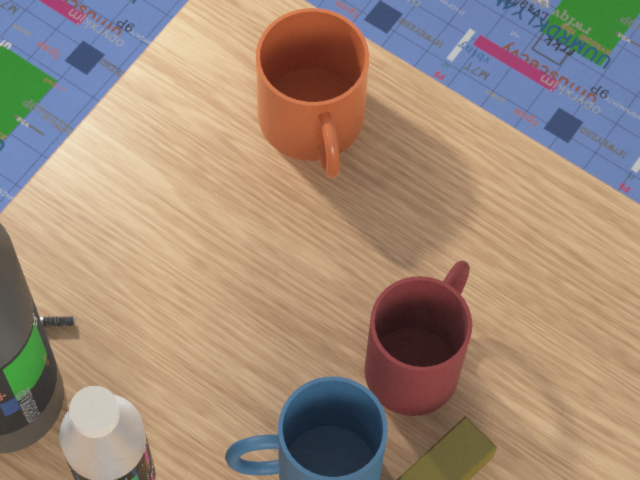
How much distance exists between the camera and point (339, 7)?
2162 millimetres

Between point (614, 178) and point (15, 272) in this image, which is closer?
point (15, 272)

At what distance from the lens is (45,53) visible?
2.124m

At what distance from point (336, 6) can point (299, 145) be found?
950mm

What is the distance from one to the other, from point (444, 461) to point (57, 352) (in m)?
0.297

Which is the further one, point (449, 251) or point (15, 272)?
point (449, 251)

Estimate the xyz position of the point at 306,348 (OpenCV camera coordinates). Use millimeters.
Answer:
(-10, 81, 1198)

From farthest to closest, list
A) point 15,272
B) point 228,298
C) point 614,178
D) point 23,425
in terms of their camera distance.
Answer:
point 614,178 → point 228,298 → point 23,425 → point 15,272

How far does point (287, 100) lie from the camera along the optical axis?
1.188m

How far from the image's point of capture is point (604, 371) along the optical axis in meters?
1.195

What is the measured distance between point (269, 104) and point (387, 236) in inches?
5.36

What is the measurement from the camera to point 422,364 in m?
1.190

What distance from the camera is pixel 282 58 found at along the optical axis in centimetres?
126.8

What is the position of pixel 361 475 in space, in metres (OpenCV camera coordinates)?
(0.027, 0.155, 1.059)

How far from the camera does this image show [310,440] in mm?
1164

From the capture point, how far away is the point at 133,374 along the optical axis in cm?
118.7

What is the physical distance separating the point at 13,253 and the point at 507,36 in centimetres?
128.4

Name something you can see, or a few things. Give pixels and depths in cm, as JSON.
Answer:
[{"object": "bottle", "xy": [105, 438], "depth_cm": 101.8}]
